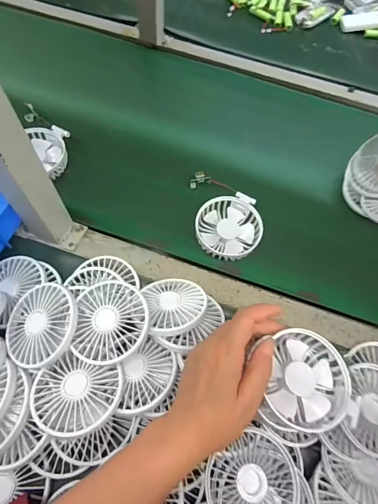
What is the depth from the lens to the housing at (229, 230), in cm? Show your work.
Edges: (194, 226), (263, 226)
Physical size parallel to the image plane: about 9.6 cm
Size in pixels = 263 - 194 = 69 px
Focal length: about 350 px
Distance from the camera = focal length * physical size / size in pixels = 350 * 9.6 / 69 = 48.7 cm
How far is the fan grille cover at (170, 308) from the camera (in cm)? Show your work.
Edges: (143, 296), (207, 296)
Physical size parallel to the image plane: about 7.5 cm
Size in pixels = 207 - 143 = 64 px
Distance from the camera = focal length * physical size / size in pixels = 350 * 7.5 / 64 = 41.0 cm
